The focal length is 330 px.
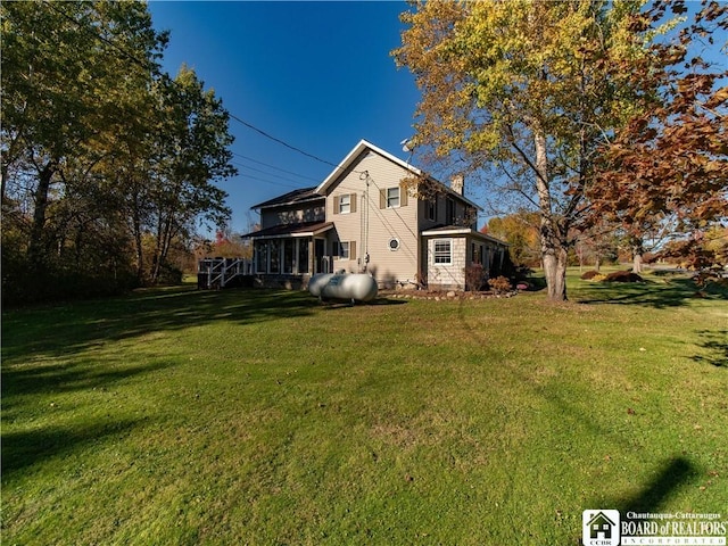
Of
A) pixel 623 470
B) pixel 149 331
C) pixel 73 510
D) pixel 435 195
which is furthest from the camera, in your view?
pixel 435 195

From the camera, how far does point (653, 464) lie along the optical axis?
298cm

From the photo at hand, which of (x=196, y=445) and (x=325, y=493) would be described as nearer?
(x=325, y=493)

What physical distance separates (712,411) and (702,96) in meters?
3.55

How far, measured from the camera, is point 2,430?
11.7ft

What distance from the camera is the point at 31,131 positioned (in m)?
12.8

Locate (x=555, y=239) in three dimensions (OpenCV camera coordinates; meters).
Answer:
(6.78, -1.19, 11.59)

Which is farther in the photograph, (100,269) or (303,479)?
(100,269)

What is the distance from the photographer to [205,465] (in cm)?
293

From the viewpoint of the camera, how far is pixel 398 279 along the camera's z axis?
17.1 m

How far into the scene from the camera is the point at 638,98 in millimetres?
8406

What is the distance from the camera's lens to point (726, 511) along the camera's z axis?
2467 millimetres

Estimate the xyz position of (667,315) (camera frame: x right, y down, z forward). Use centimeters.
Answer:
(904, 127, 977)

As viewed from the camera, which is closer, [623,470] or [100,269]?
[623,470]

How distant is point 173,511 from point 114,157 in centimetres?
2193

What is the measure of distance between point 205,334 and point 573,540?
7561 millimetres

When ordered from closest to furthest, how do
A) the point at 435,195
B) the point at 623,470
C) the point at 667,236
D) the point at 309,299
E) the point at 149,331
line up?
the point at 623,470 < the point at 667,236 < the point at 149,331 < the point at 309,299 < the point at 435,195

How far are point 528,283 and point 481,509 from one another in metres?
20.1

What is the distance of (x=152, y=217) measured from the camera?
20312mm

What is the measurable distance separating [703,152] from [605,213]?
1.01m

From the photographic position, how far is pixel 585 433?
3.46m

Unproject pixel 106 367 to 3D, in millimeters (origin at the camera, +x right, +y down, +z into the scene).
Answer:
(-4335, 1598, 5512)

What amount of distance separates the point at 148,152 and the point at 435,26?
1725 cm
